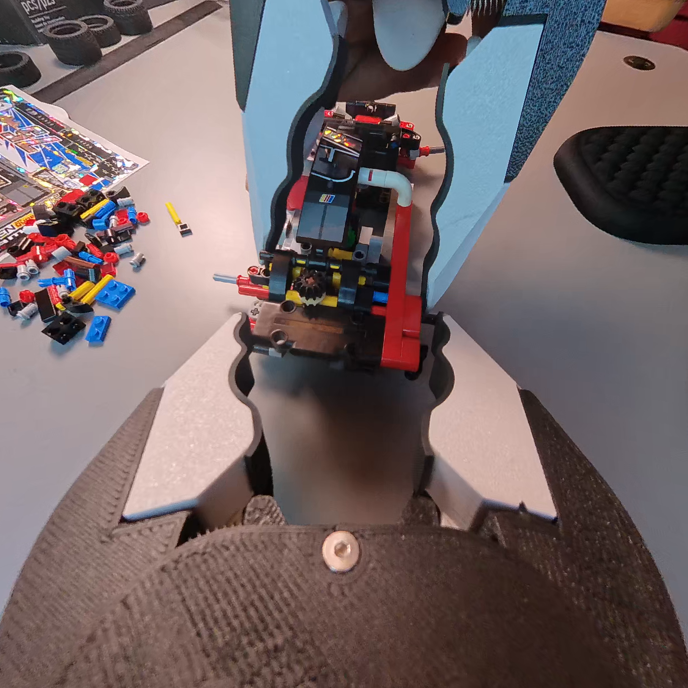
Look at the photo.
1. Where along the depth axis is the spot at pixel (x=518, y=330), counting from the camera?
19.2 cm
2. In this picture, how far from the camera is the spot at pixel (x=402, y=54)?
11.6 cm
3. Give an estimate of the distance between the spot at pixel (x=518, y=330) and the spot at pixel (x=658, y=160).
20.7 cm
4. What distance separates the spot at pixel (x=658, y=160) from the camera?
24.5 cm
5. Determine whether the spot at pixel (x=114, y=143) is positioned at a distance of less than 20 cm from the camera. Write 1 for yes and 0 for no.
0
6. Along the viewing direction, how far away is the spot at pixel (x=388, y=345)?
13.1 cm
